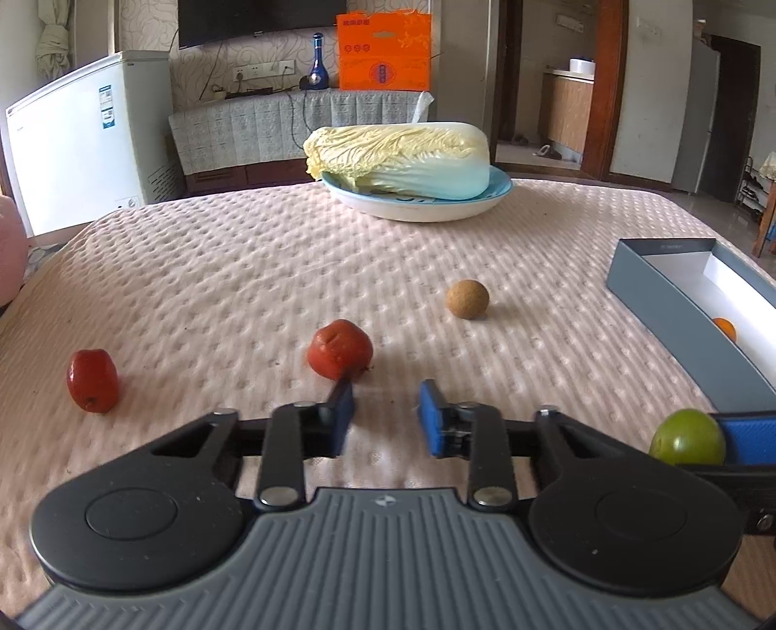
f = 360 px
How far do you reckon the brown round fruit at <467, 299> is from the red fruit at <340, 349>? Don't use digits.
Nine centimetres.
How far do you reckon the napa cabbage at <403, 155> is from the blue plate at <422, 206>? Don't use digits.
Eight centimetres.
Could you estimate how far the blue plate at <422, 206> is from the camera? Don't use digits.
Twenty-nine centimetres.
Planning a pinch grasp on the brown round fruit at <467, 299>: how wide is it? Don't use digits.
Three centimetres.
